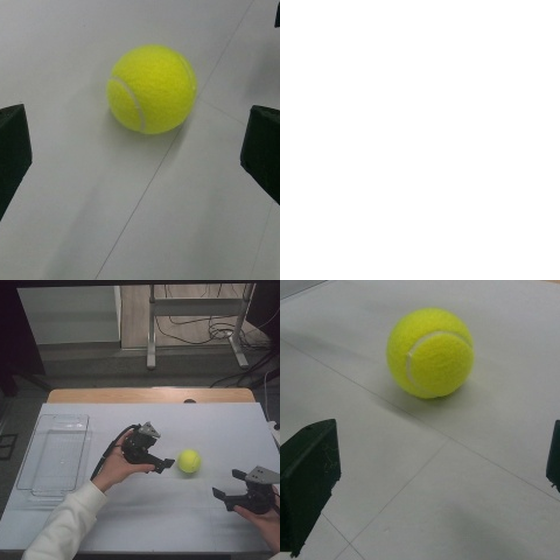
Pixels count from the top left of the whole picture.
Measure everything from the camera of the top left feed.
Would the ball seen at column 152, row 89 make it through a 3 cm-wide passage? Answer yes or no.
No.
